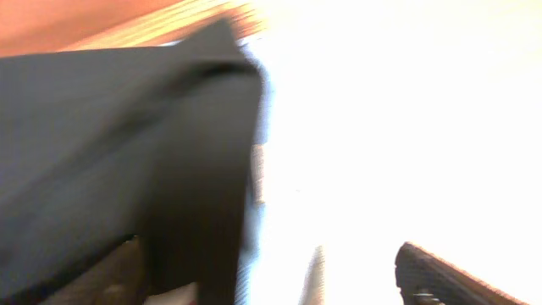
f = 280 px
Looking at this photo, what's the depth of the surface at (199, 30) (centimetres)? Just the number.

24.8

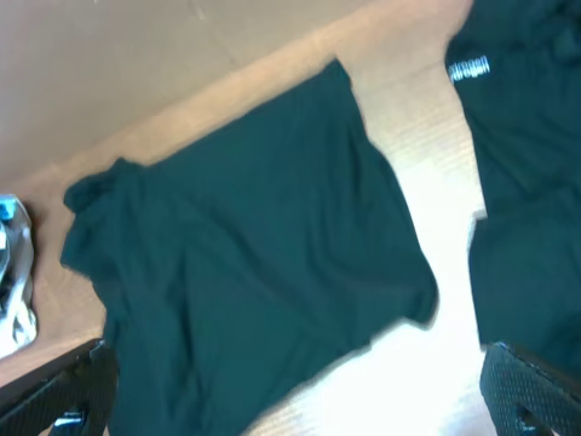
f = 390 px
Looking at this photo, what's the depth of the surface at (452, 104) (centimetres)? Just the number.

54.7

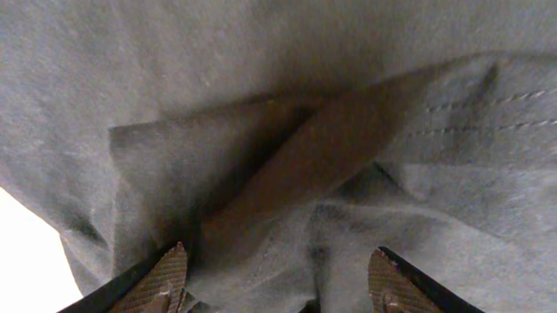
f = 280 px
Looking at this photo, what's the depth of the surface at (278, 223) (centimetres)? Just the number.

12.8

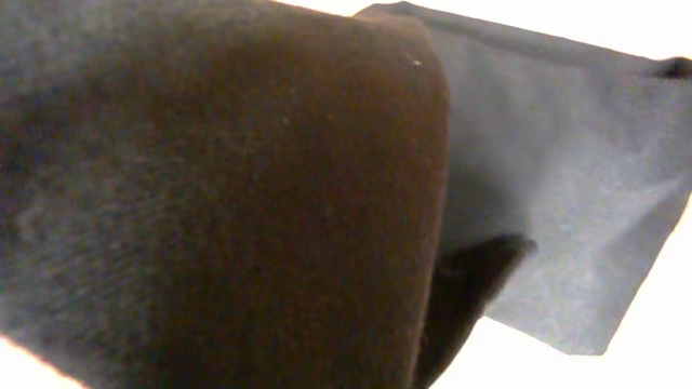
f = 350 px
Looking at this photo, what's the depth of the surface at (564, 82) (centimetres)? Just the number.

19.2

